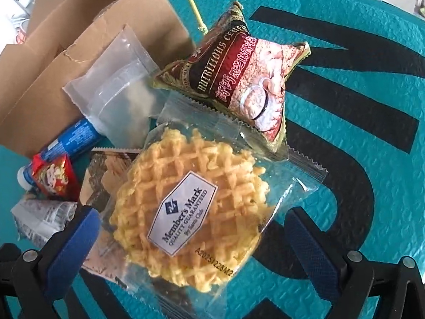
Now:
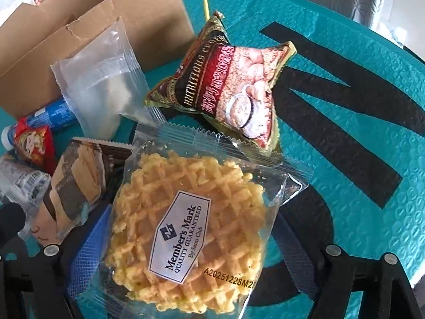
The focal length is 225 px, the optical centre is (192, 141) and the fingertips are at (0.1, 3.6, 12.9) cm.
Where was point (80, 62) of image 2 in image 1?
[95, 76]
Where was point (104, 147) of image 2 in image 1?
[132, 155]
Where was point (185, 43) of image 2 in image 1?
[182, 44]
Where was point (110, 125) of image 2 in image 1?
[141, 130]
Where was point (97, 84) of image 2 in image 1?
[120, 92]
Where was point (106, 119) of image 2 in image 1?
[136, 124]
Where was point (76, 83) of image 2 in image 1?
[96, 97]
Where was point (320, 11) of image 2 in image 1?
out of view
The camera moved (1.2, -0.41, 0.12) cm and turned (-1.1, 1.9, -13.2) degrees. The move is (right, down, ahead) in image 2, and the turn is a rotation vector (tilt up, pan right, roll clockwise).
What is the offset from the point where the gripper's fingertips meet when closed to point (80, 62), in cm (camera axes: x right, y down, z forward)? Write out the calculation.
Same point in image 1: (95, 76)
Lens distortion: too large to triangulate
Estimated depth ~ 15.3 cm
Right of the camera ~ -8.9 cm
Down from the camera ~ -6.2 cm
From the fingertips = (right, down, depth) - fingertips = (-8.9, -6.2, 15.3) - (0.1, 3.6, 12.9) = (-9.0, -9.8, 2.4) cm
Is that point where the fingertips would close? no
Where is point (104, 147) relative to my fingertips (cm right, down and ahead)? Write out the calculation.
Same point in image 1: (132, 155)
Lens distortion: too large to triangulate
Estimated depth ~ 14.2 cm
Right of the camera ~ -5.9 cm
Down from the camera ~ 0.4 cm
From the fingertips = (right, down, depth) - fingertips = (-5.9, 0.4, 14.2) - (0.1, 3.6, 12.9) = (-6.0, -3.2, 1.3) cm
Is that point where the fingertips would close? no
